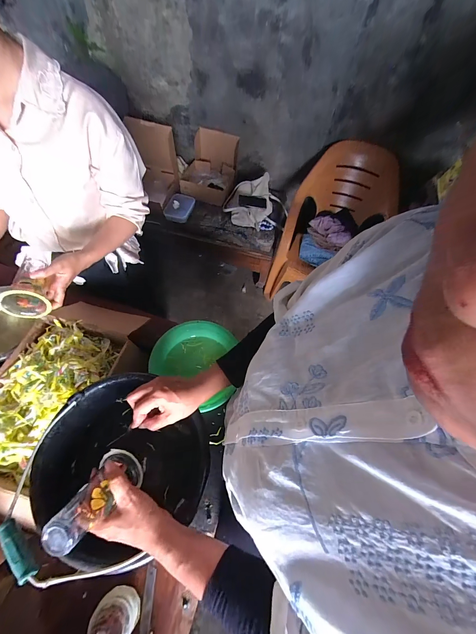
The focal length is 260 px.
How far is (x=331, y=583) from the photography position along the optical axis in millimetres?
172

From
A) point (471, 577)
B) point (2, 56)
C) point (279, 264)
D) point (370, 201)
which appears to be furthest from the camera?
point (370, 201)

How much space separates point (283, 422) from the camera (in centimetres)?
24.0

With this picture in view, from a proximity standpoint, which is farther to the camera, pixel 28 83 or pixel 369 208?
pixel 369 208

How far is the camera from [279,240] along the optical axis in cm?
146.4

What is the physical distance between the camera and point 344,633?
154 millimetres

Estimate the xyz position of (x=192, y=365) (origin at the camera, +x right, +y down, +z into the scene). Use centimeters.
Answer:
(-12.7, 13.6, 72.0)

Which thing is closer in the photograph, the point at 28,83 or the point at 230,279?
the point at 28,83

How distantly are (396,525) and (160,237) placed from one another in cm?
144.1

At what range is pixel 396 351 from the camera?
0.194m

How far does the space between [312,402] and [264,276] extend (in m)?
1.408

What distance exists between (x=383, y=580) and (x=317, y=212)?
1.596m

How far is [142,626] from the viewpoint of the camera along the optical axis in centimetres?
46.9

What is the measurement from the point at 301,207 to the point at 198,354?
1131 millimetres

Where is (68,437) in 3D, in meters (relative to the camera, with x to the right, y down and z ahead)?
(-0.315, 0.223, 0.476)

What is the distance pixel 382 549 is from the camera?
0.512 feet

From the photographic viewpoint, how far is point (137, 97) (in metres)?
1.372

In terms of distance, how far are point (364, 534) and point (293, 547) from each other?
0.198ft

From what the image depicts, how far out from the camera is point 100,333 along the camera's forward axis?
626mm

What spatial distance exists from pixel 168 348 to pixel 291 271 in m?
0.880

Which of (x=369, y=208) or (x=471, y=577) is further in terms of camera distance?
(x=369, y=208)

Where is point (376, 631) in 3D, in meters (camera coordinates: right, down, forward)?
(0.078, 0.179, 0.145)

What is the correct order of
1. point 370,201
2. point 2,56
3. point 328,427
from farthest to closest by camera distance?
1. point 370,201
2. point 2,56
3. point 328,427
